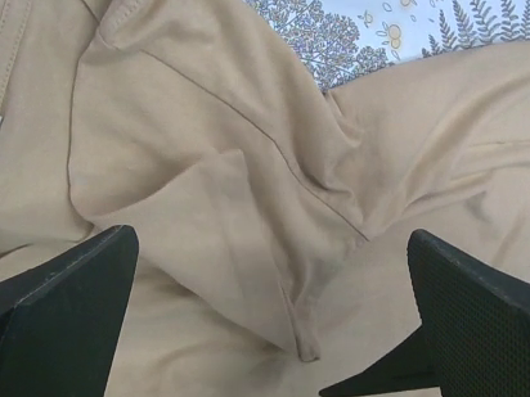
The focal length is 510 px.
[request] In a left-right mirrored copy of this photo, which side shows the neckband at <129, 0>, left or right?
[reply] right
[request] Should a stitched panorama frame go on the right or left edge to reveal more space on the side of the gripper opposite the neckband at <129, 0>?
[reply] right
